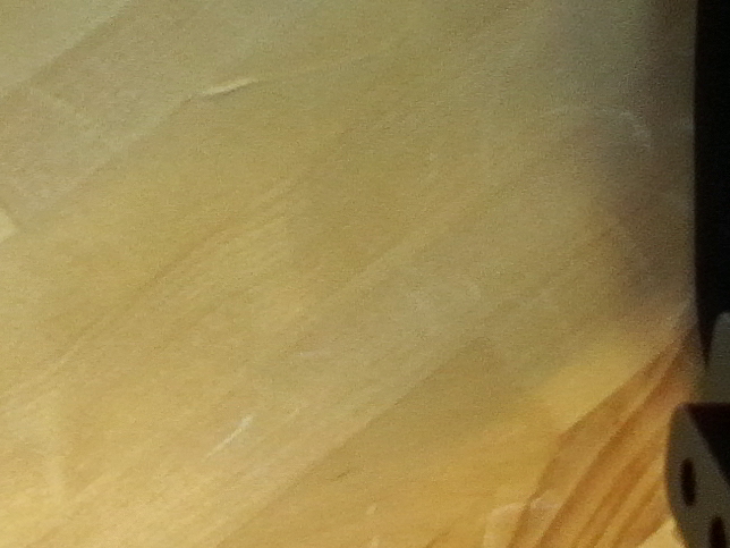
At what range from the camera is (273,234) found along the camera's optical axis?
0.270 meters

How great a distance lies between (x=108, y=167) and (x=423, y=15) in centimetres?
8.2

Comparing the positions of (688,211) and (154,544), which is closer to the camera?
(154,544)

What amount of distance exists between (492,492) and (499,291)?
0.045 meters

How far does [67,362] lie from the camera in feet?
0.858

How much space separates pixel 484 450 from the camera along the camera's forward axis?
25.9 cm

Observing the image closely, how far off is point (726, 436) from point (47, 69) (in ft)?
0.633

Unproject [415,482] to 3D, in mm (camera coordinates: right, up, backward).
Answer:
(11, -45, -257)

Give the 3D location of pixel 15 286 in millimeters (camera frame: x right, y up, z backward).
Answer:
(-79, -3, -265)

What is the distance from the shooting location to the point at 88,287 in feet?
0.872

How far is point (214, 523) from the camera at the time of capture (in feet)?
0.832

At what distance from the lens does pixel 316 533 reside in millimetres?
254

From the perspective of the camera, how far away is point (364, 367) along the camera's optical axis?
263mm

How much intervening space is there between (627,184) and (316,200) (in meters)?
0.071

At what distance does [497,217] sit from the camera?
10.69 inches

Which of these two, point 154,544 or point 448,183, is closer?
point 154,544

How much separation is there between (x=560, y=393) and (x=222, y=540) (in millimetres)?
80

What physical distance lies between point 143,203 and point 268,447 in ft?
0.207

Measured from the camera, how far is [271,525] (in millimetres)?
254

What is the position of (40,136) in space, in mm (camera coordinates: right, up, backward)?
(-76, 32, -274)
